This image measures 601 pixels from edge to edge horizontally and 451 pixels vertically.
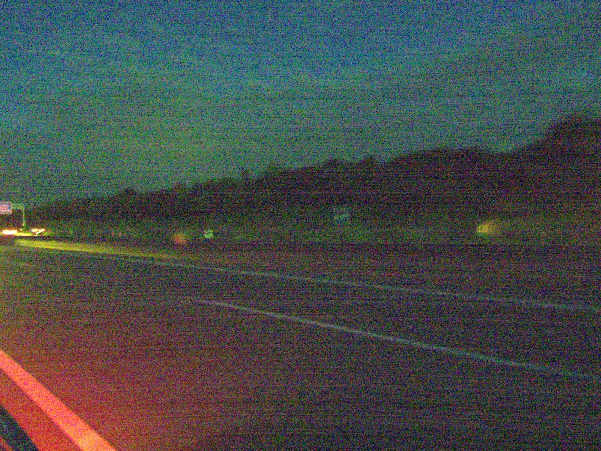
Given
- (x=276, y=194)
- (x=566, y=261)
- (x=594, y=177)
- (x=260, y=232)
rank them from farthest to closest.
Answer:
(x=276, y=194)
(x=260, y=232)
(x=594, y=177)
(x=566, y=261)

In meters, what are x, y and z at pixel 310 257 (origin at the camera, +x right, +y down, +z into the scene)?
(0.33, 1.04, 12.54)

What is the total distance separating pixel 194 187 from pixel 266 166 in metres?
18.7

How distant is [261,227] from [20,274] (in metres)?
32.4

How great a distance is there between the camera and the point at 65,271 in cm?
1338

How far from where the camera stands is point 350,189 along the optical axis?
4053 centimetres

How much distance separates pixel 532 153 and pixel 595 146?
5.03 meters

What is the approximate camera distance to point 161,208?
6543 cm

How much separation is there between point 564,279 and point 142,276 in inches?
434

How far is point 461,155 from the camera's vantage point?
114 feet

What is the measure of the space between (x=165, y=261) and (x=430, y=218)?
76.2ft

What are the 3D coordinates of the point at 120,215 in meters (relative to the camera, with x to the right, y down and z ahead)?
(-37.64, -2.09, 77.23)

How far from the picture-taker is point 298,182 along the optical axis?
48.2 metres

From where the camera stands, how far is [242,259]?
1464cm

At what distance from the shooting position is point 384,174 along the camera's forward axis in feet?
128

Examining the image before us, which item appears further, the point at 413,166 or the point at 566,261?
the point at 413,166

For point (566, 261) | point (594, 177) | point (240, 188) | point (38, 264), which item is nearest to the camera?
point (566, 261)

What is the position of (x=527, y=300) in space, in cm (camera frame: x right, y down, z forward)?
(419, 135, 700)

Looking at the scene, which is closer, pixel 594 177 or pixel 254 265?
pixel 254 265

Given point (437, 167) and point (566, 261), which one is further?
point (437, 167)

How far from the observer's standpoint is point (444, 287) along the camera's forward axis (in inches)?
340

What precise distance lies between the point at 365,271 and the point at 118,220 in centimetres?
7779

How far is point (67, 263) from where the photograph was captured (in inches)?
663
